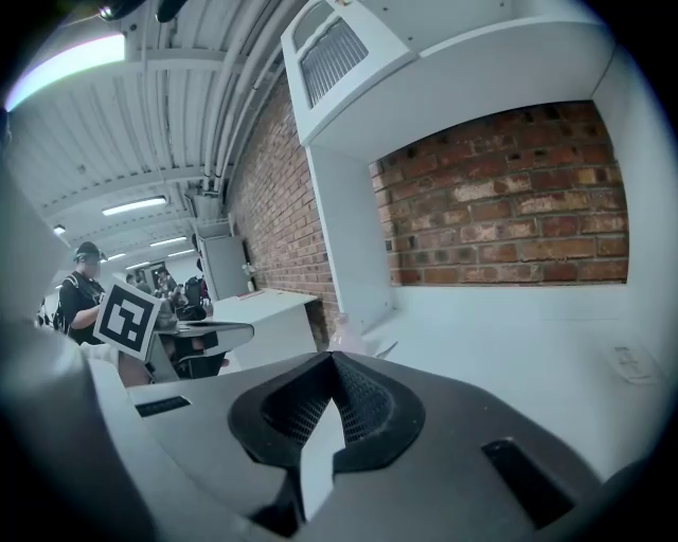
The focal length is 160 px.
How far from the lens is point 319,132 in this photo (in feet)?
0.959

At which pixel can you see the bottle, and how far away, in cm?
(346, 340), 32.7 cm

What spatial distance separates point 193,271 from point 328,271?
4.528 meters

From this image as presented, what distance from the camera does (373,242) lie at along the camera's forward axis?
474 millimetres

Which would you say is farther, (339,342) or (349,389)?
(339,342)

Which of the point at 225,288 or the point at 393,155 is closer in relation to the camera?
the point at 393,155

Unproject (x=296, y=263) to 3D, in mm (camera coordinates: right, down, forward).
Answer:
(-300, -54, 1129)

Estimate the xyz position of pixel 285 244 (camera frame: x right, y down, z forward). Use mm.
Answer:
(-400, -203, 1183)

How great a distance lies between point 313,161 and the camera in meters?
0.335

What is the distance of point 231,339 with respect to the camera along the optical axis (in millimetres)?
172

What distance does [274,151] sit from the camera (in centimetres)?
101.6

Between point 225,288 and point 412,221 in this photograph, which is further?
point 225,288

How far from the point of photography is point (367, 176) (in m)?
0.474

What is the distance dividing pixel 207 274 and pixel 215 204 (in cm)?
197.0

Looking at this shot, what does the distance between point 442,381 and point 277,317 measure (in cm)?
87.6

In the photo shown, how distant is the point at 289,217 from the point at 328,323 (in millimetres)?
762

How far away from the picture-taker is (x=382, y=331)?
412mm

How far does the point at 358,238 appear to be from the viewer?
42.8cm
